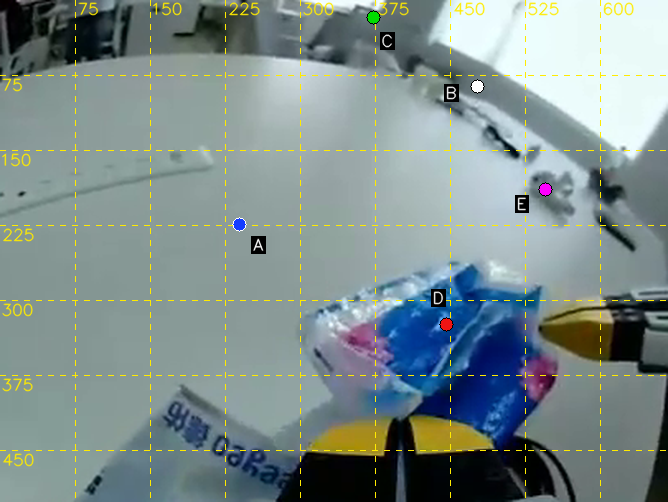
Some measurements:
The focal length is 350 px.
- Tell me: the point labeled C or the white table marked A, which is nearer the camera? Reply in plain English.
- The white table marked A, I think.
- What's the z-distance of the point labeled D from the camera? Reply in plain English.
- Approximately 17.1 cm.
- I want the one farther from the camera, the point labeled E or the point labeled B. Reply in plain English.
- My answer is the point labeled B.
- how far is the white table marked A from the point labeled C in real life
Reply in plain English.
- It comes to 229.7 cm.
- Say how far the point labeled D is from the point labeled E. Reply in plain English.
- About 66.2 cm.
